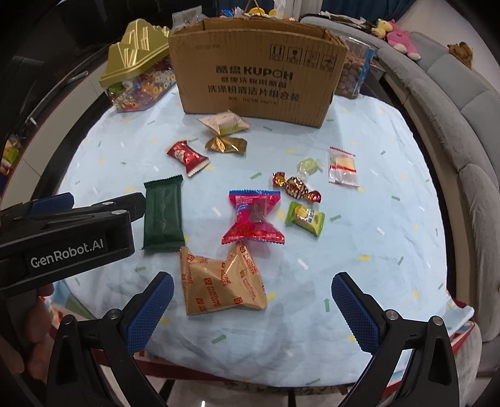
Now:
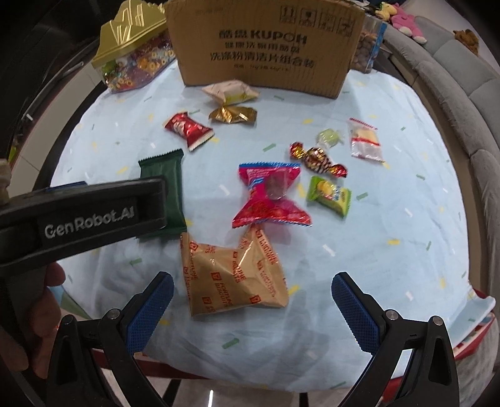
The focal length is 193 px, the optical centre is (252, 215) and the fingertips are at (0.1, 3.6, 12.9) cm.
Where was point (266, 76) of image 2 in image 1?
[257, 108]
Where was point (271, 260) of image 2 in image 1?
[252, 270]
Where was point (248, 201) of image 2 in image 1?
[235, 223]
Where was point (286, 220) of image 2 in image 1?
[264, 239]
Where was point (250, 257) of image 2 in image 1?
[235, 267]
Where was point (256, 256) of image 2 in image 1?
[240, 267]
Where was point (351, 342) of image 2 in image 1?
[323, 343]
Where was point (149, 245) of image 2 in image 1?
[153, 256]
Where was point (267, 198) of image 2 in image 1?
[250, 221]
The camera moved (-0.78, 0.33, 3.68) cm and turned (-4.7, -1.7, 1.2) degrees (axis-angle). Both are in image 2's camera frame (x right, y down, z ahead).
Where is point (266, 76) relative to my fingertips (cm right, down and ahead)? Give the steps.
Match in image 1: (257, 108)
Lens distortion: too large to triangulate
Depth ~ 21.2 cm
Right of the camera ~ 1.8 cm
Down from the camera ~ -18.8 cm
From the fingertips = (right, down, depth) - fingertips = (1.8, -18.8, 21.2) - (0.1, 3.6, 12.9) = (1.7, -22.4, 8.3) cm
Is that point where the fingertips would close? no
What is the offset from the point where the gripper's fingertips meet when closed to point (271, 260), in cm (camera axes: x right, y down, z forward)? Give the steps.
Match in image 1: (252, 270)
Lens distortion: too large to triangulate
Depth ~ 13.7 cm
Right of the camera = (x - centre x) * depth / focal length = (271 - 252) * 13.7 / 193 = 1.3 cm
Down from the camera = (y - centre y) * depth / focal length = (260 - 215) * 13.7 / 193 = 3.2 cm
From the fingertips = (right, down, depth) - fingertips = (1.3, 3.2, 13.7) - (0.1, 3.6, 12.9) = (1.2, -0.4, 0.8) cm
Is that point where the fingertips would close? maybe
